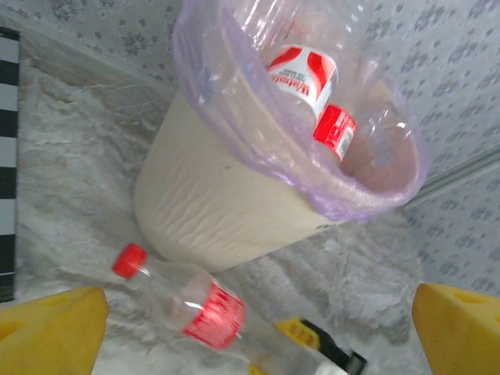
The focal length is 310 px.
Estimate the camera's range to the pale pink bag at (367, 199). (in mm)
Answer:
231
